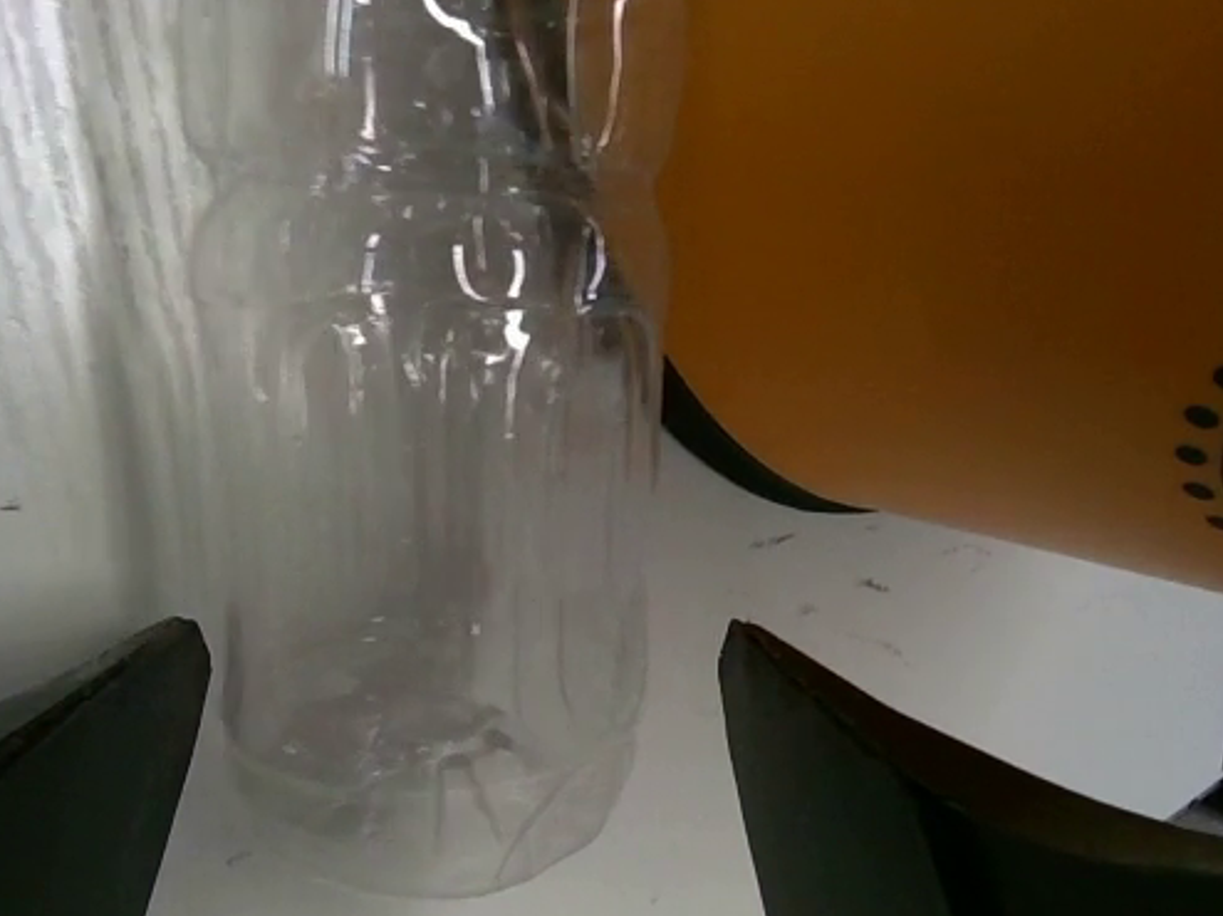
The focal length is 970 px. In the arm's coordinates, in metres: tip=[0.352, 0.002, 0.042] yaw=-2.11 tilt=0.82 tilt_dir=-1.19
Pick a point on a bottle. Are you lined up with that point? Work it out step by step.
Bottle: pixel (427, 112)
Going straight down, the gripper lands at: (376, 593)
Offset right in the image ≈ 0.009 m
Offset up in the image ≈ 0.080 m
Image right, in the arm's axes = (cos(yaw), sin(yaw)) = (cos(-2.11), sin(-2.11)) = (-0.513, -0.858)
Image up, in the arm's axes = (-sin(yaw), cos(yaw)) = (0.858, -0.513)
Move = offset right × image right + offset up × image up = 0.009 × (-0.513, -0.858) + 0.080 × (0.858, -0.513) = (0.064, -0.049) m
New position = tip + move = (0.352, 0.002) + (0.064, -0.049) = (0.416, -0.047) m
Length of the move = √(0.064² + (-0.049)²) = 0.081 m
Lined up (within 0.02 m)? 0.081 ≥ 0.02, so no
